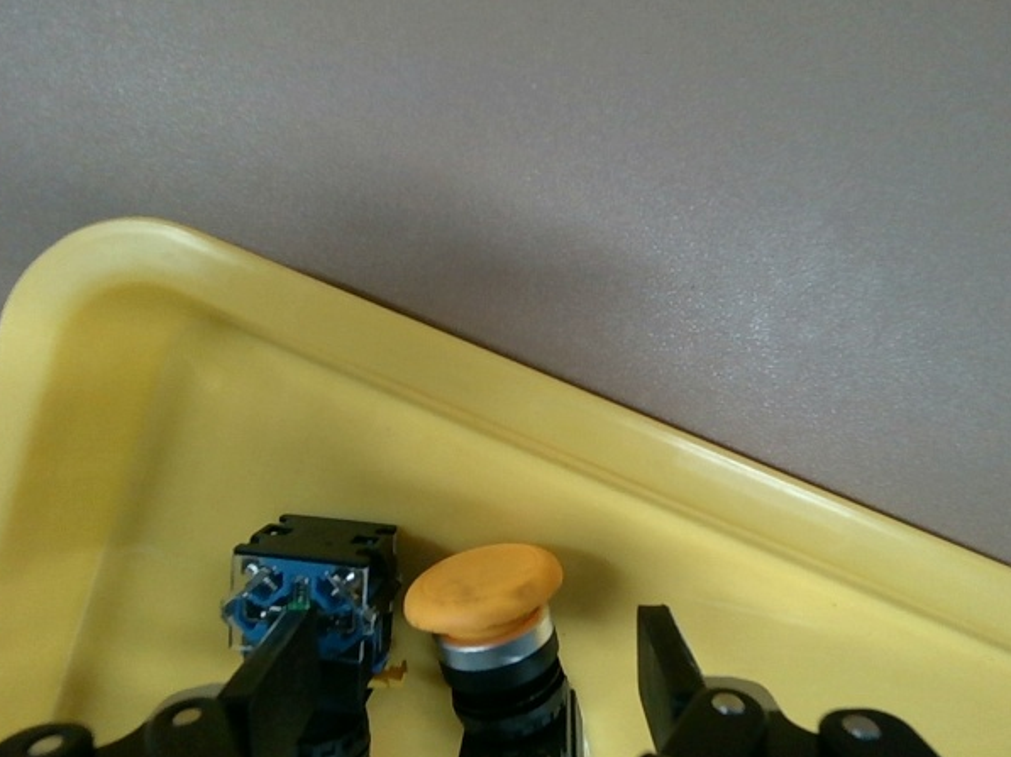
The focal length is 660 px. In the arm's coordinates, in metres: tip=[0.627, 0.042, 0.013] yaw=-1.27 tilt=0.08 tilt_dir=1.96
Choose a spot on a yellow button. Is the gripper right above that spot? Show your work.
Yellow button: pixel (480, 591)
Going straight down, the gripper lands at: (477, 630)
Offset right in the image ≈ 0.003 m
Offset up in the image ≈ 0.016 m
Image right, in the arm's axes = (cos(yaw), sin(yaw)) = (cos(-1.27), sin(-1.27)) = (0.296, -0.955)
Image up, in the arm's axes = (-sin(yaw), cos(yaw)) = (0.955, 0.296)
Move = offset right × image right + offset up × image up = 0.003 × (0.296, -0.955) + 0.016 × (0.955, 0.296) = (0.016, 0.002) m
New position = tip + move = (0.627, 0.042) + (0.016, 0.002) = (0.643, 0.044) m
Length of the move = √(0.016² + 0.002²) = 0.016 m
Lined up (within 0.02 m)? 0.016 < 0.02, so yes
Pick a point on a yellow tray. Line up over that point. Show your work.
Yellow tray: pixel (183, 390)
Going straight down, the gripper lands at: (477, 630)
Offset right in the image ≈ -0.081 m
Offset up in the image ≈ 0.060 m
Image right, in the arm's axes = (cos(yaw), sin(yaw)) = (cos(-1.27), sin(-1.27)) = (0.296, -0.955)
Image up, in the arm's axes = (-sin(yaw), cos(yaw)) = (0.955, 0.296)
Move = offset right × image right + offset up × image up = -0.081 × (0.296, -0.955) + 0.060 × (0.955, 0.296) = (0.033, 0.095) m
New position = tip + move = (0.627, 0.042) + (0.033, 0.095) = (0.660, 0.137) m
Length of the move = √(0.033² + 0.095²) = 0.101 m
Lined up already (within 0.02 m)? 0.101 ≥ 0.02, so no
